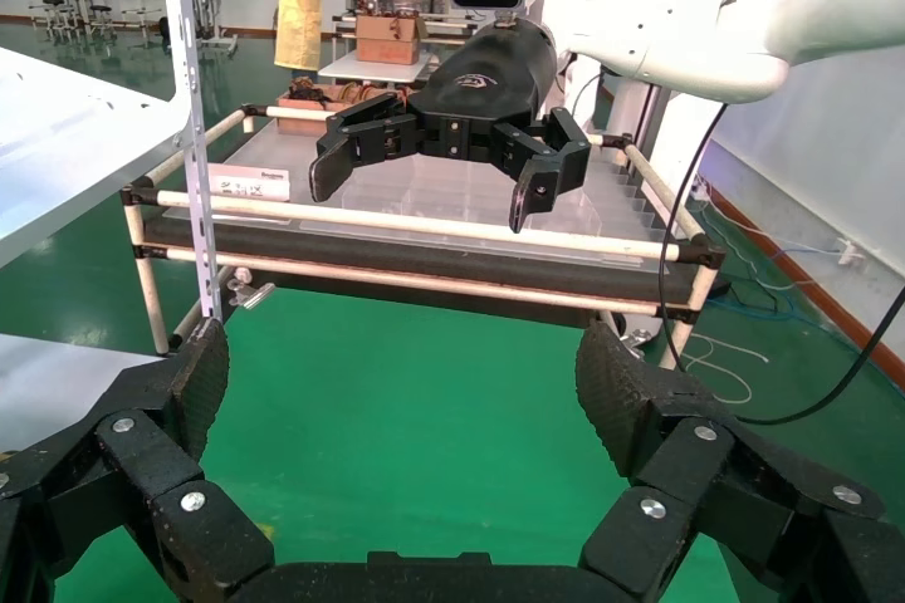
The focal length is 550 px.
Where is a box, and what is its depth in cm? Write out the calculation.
Position in the image: (387, 34)
Opposite edges: (357, 38), (419, 41)
Size in pixels = √((419 - 357)² + (41 - 38)²) = 62 px
True size ≈ 38.3 cm
Depth = focal length · true size / size in pixels = 550 · 38.3 / 62 = 339.8 cm
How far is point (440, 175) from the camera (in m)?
1.287
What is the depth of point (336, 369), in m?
0.700
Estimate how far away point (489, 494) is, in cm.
55.9
